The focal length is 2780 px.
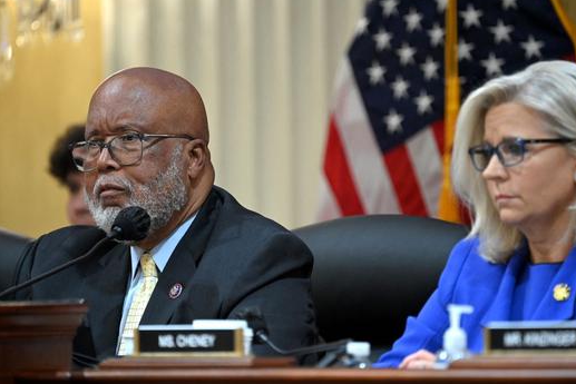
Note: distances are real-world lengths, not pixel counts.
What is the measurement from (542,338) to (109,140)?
2.97 m

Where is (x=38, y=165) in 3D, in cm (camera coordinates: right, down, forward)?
(-127, -14, 1418)

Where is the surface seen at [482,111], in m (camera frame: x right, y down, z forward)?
(0.45, -0.18, 6.39)

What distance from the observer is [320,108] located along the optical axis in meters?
11.9

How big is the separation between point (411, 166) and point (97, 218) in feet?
12.9

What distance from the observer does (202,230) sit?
6918mm

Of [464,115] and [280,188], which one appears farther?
[280,188]

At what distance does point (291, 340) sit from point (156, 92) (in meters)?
0.95

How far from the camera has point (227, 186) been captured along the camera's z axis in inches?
481

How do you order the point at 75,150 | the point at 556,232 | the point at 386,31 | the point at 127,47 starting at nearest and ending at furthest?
the point at 556,232, the point at 75,150, the point at 386,31, the point at 127,47

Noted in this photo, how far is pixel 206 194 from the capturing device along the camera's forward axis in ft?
23.4

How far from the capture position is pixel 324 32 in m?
11.7

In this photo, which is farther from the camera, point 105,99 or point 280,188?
point 280,188

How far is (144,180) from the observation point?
6.82m

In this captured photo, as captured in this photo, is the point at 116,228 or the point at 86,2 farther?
the point at 86,2

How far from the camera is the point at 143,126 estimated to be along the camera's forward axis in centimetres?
683

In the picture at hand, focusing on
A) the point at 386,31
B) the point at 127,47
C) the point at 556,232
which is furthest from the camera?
the point at 127,47

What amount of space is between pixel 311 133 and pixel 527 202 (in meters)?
6.04

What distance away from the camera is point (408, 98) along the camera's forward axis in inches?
414

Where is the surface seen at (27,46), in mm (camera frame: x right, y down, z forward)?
(-1327, -743, 14144)

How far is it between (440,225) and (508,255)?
4.14 ft

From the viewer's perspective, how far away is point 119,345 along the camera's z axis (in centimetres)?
665

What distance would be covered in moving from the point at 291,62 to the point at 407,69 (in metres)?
1.52
